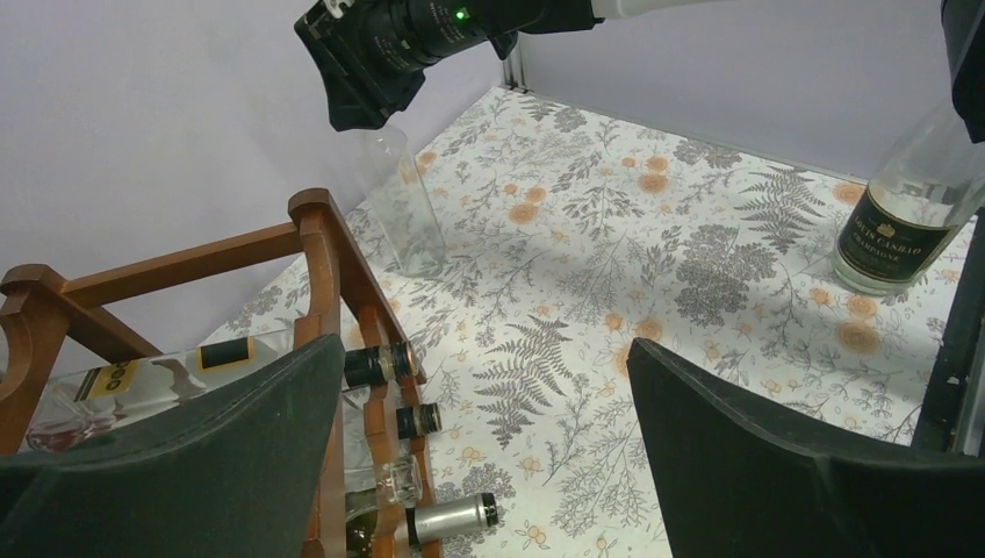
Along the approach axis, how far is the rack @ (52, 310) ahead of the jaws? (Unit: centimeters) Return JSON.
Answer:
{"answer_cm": 13}
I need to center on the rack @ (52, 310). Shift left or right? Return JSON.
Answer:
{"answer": "left"}
